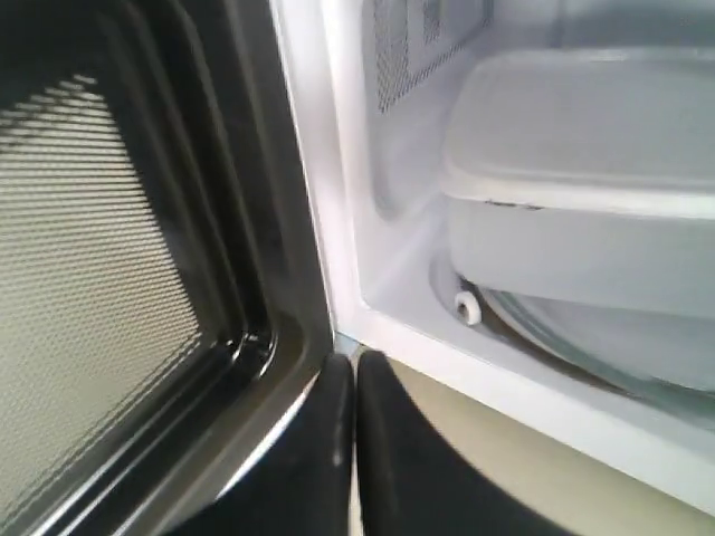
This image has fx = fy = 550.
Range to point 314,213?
236 millimeters
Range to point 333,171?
225 millimeters
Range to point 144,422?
220 millimeters
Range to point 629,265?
234 millimeters
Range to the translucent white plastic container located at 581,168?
235 millimeters
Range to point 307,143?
213 millimeters
